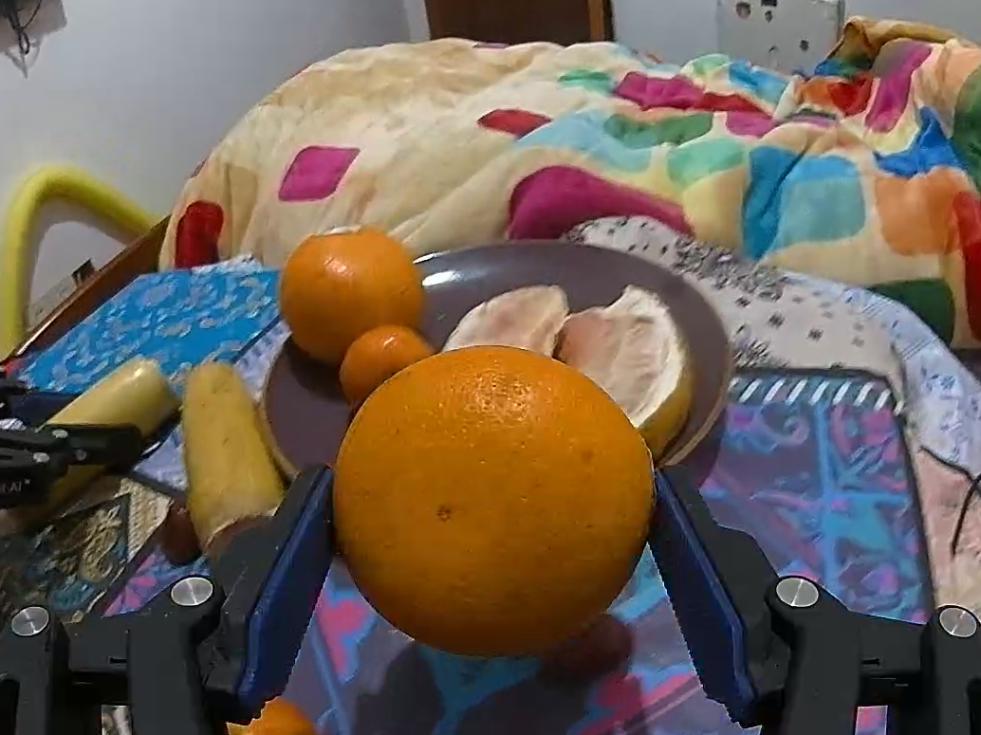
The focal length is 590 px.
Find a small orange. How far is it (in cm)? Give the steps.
Pixel: (344, 284)
Edge pixels: (283, 318), (411, 259)
Apparent span = √((411 - 283)² + (318 - 259)²) = 141 px
True span ≈ 6.1 cm
Distance from the camera = focal length × true span / apparent span = 590 × 6.1 / 141 = 25.5 cm
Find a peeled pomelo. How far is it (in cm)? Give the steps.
Pixel: (524, 318)
Edge pixels: (465, 315), (563, 321)
Apparent span = √((563 - 465)² + (321 - 315)²) = 98 px
True span ≈ 4.2 cm
Distance from the camera = focal length × true span / apparent span = 590 × 4.2 / 98 = 25.3 cm
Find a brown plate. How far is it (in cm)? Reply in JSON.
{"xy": [307, 413], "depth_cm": 23.4}
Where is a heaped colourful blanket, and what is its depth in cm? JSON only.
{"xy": [971, 185], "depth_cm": 40.9}
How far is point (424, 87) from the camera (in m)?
0.778
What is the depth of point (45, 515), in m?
0.206
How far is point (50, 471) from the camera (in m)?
0.170
